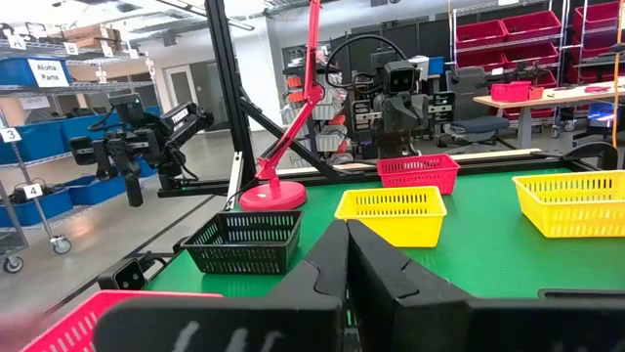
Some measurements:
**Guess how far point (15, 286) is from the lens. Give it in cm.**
Approx. 186.8 cm

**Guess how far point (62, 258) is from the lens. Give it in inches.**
Approx. 85.4 in

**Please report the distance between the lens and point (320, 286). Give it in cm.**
Approx. 6.1 cm

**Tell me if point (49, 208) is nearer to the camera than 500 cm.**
Yes

